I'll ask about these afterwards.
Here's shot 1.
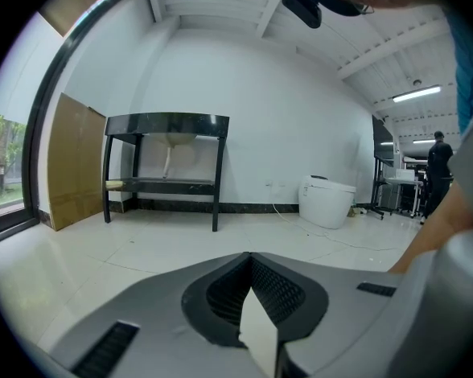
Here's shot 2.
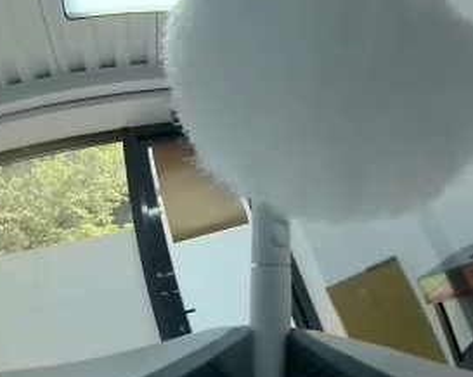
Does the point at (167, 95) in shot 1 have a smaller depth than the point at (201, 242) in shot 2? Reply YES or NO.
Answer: YES
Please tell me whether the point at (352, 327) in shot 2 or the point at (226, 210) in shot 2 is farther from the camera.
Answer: the point at (226, 210) in shot 2
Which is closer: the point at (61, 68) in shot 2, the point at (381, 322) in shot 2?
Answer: the point at (381, 322) in shot 2
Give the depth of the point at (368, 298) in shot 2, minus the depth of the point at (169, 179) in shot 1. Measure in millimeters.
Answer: 311mm
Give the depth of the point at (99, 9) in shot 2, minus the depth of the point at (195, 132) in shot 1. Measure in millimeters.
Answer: 304mm
